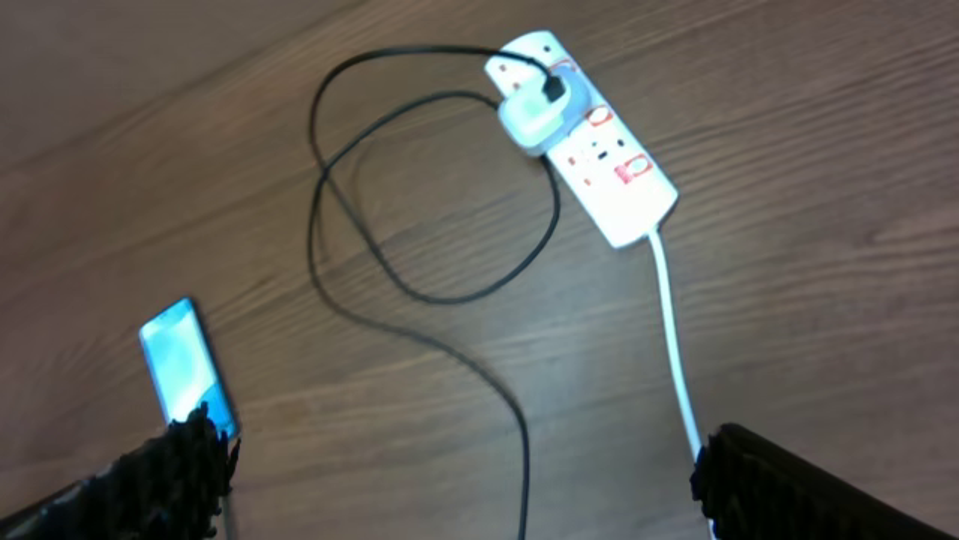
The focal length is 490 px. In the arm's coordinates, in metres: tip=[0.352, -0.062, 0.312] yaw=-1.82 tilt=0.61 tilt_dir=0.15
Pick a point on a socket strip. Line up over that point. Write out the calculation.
Socket strip: pixel (615, 177)
Spot straight below the gripper: (577, 358)
Gap right in the image: about 0.034 m
Gap up in the image: about 0.144 m
Image right, in the arm's axes = (cos(yaw), sin(yaw)) = (cos(-1.82), sin(-1.82)) = (-0.247, -0.969)
Image up, in the arm's axes = (-sin(yaw), cos(yaw)) = (0.969, -0.247)
Move = gap right * image right + gap up * image up = 0.034 * (-0.247, -0.969) + 0.144 * (0.969, -0.247) = (0.131, -0.069) m
New position = tip + move = (0.352, -0.062) + (0.131, -0.069) = (0.483, -0.131) m
Distance to move = sqrt(0.131^2 + (-0.069)^2) = 0.148 m
Lined up already (within 0.02 m)? 0.148 >= 0.02, so no
